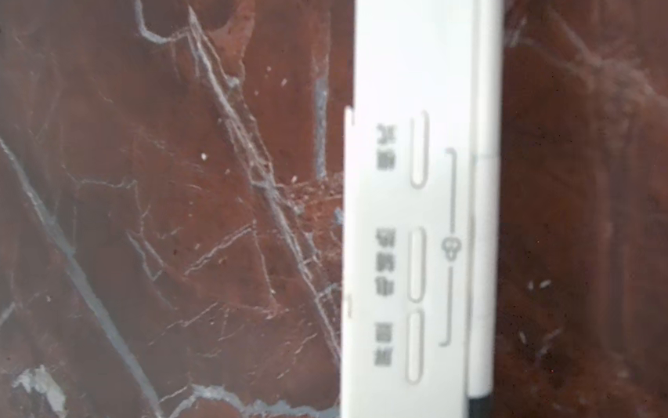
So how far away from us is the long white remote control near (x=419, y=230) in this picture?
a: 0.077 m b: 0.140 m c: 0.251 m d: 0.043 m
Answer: a: 0.077 m
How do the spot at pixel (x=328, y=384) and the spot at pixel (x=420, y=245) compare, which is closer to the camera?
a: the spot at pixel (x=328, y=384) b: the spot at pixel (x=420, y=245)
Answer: b: the spot at pixel (x=420, y=245)
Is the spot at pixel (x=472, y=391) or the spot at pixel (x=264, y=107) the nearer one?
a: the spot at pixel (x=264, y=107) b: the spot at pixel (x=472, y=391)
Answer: b: the spot at pixel (x=472, y=391)
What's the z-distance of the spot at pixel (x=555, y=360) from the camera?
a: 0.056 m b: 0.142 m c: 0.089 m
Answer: c: 0.089 m
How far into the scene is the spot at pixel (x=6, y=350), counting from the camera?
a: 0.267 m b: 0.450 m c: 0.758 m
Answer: a: 0.267 m
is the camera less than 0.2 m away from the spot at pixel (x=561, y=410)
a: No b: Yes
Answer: b: Yes
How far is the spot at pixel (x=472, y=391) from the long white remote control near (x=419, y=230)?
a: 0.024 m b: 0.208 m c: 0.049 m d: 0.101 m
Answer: a: 0.024 m
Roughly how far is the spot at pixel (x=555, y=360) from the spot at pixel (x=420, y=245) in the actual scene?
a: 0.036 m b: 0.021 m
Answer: a: 0.036 m
